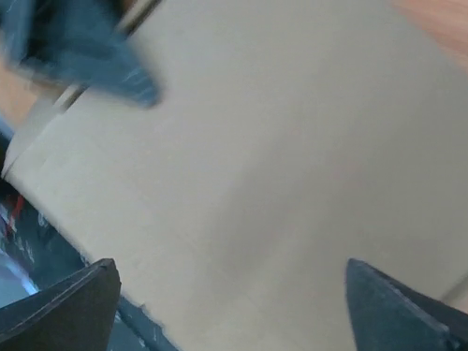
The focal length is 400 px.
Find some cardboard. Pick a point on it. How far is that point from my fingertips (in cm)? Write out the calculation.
Where the fingertips would meet: pixel (214, 271), depth ≈ 14.9 cm
Cardboard: pixel (321, 152), depth ≈ 22.9 cm
Ahead = object depth - fingertip depth = 22.9 - 14.9 = 8.0 cm
Right of the fingertips ≈ 5.8 cm
Down from the fingertips ≈ -5.8 cm
Distance = √(ahead² + right² + down²) = √(8.0² + 5.8² + (-5.8)²) = 11.5 cm
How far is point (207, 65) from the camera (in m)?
0.233
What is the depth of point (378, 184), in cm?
22.7
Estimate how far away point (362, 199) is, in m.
0.228
